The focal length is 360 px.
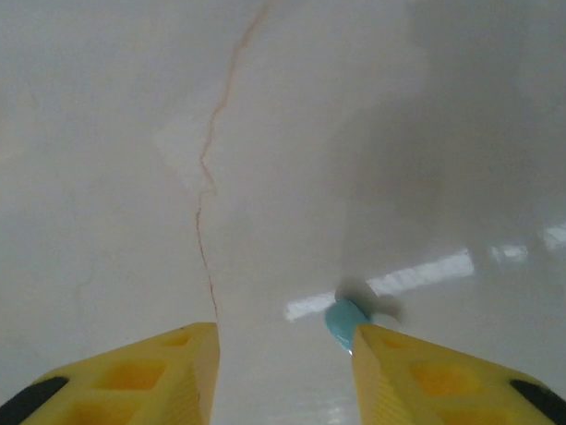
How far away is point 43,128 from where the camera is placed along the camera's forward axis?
17.0cm

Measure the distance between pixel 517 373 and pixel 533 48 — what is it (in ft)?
0.25

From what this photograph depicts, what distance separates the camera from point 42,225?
8.05 inches

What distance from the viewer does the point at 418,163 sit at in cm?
11.1

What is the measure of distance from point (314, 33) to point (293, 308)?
0.10m

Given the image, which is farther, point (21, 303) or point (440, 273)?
point (21, 303)

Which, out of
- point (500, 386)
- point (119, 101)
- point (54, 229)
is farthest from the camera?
point (54, 229)

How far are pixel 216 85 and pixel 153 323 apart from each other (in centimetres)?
13.9

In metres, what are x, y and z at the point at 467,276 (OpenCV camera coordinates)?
(0.061, 0.021, 0.119)

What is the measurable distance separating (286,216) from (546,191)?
81mm

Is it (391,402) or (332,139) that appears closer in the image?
(391,402)

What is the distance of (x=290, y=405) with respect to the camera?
0.18 metres

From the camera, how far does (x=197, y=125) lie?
136mm

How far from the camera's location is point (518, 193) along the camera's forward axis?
0.10 m

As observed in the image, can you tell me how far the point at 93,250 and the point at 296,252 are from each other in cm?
12.0

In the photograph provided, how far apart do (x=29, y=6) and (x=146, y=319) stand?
6.15 inches

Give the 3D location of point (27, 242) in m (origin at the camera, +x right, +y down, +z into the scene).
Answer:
(-0.156, 0.018, 0.219)

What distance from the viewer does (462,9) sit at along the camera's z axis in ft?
0.30

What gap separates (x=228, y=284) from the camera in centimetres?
16.4

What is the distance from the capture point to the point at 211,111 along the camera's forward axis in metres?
0.13

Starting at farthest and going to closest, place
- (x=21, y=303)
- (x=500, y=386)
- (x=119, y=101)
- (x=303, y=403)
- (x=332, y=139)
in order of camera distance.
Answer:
1. (x=21, y=303)
2. (x=303, y=403)
3. (x=119, y=101)
4. (x=332, y=139)
5. (x=500, y=386)

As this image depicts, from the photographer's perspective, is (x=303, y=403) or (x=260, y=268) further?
(x=303, y=403)

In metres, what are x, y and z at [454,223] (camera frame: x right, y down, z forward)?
(0.054, 0.003, 0.114)
